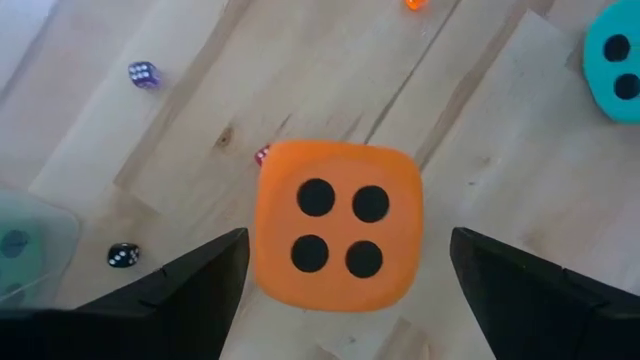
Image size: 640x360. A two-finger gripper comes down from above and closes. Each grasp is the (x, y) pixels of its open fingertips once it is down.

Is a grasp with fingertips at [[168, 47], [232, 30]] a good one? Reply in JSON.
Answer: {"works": false, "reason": "misses"}

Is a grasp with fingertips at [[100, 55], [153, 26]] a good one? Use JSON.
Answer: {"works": false, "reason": "misses"}

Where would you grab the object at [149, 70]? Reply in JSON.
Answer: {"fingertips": [[122, 85], [174, 70]]}

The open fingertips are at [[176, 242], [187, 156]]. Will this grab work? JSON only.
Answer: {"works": false, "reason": "misses"}

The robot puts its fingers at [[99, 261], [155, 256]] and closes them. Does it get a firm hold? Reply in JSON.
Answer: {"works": true}

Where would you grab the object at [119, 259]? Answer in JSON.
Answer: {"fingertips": [[115, 227], [137, 279]]}

